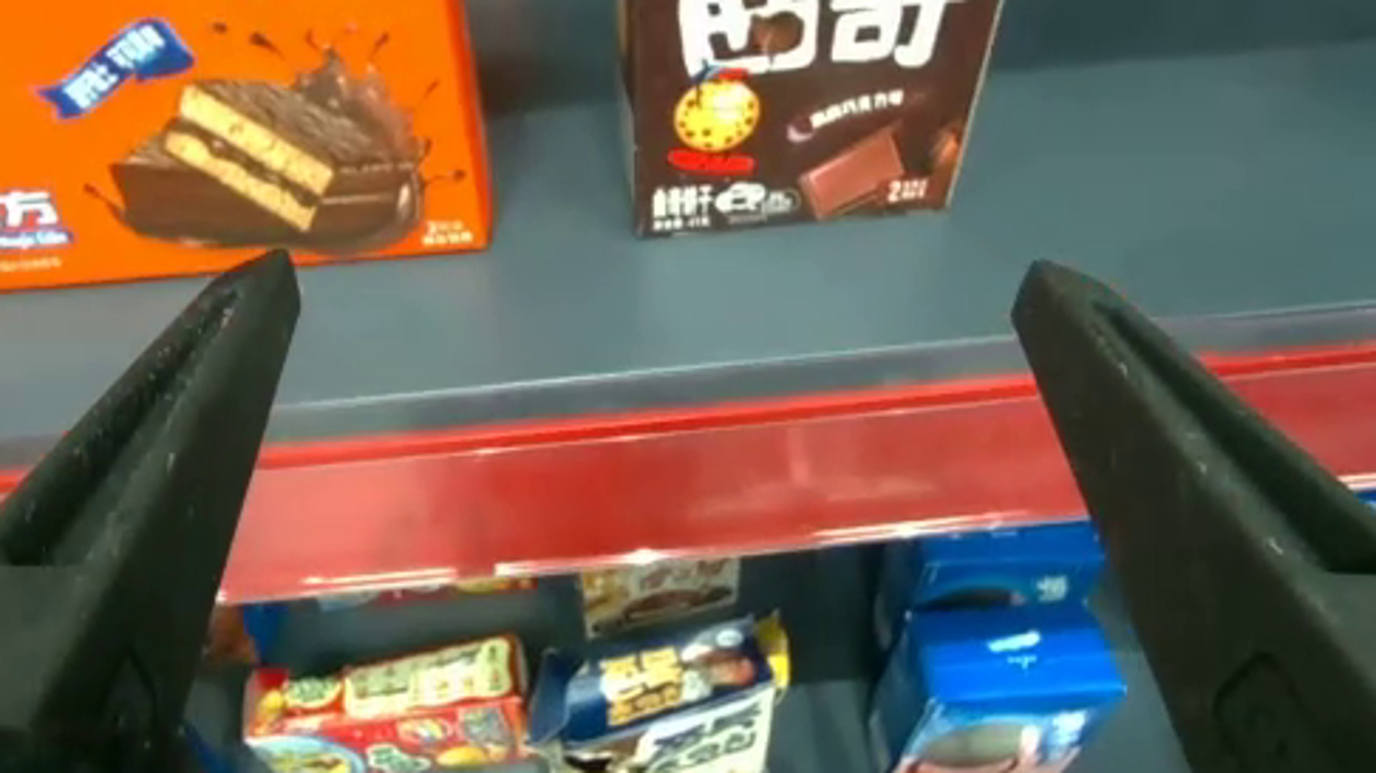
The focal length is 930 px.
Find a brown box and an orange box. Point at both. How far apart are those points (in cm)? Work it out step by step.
Brown box: pixel (828, 4), depth ≈ 21.7 cm
Orange box: pixel (103, 75), depth ≈ 22.0 cm
Offset in the image plane ≈ 17.4 cm
Depth offset = 22.0 - 21.7 = 0.3 cm
Total distance = √(offset in the image plane² + depth offset²) = √(17.4² + 0.3²) = 17.4 cm
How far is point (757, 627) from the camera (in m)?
0.473
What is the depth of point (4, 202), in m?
0.246
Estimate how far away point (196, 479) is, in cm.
9.4
